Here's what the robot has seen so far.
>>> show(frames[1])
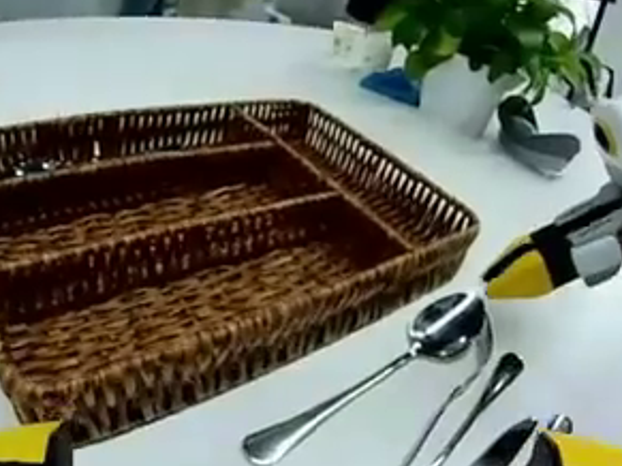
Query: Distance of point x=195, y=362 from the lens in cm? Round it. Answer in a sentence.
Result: Point x=195, y=362 sits about 20cm away.
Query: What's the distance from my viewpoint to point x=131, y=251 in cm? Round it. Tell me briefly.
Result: Looks like 24cm.
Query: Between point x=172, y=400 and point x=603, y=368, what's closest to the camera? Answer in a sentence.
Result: It looks like point x=172, y=400 is nearer.
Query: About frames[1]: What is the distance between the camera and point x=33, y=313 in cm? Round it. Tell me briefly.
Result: Roughly 22cm from the viewpoint.
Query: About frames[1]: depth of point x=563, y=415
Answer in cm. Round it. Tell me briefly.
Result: Approximately 26cm.
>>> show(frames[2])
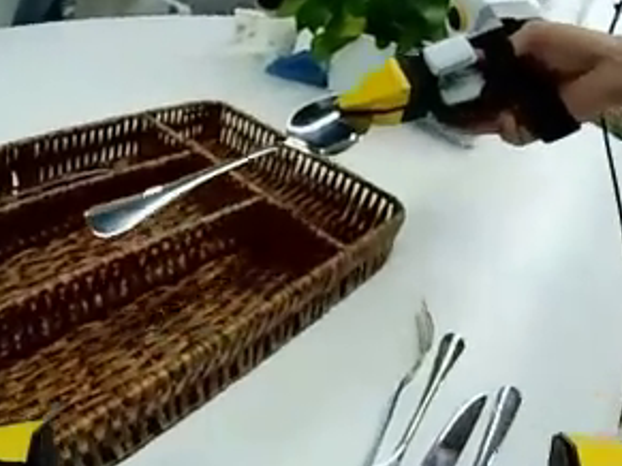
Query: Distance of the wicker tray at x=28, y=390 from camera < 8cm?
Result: no
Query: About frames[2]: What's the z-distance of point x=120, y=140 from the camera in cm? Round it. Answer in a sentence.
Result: The camera is 40cm from point x=120, y=140.
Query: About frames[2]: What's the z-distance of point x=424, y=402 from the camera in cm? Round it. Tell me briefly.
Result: Looks like 28cm.
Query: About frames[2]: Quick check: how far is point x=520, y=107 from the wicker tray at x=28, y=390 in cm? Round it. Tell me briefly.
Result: Best guess: 37cm.
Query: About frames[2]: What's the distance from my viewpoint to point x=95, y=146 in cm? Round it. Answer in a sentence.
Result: It's 38cm away.
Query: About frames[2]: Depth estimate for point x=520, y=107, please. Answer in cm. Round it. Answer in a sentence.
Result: That's 30cm.
